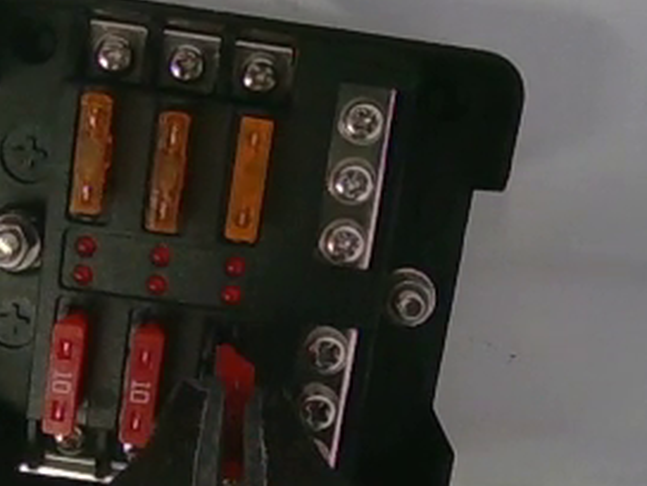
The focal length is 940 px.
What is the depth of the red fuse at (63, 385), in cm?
15.9
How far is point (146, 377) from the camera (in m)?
0.150
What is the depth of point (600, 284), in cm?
17.9
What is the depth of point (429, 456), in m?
0.155
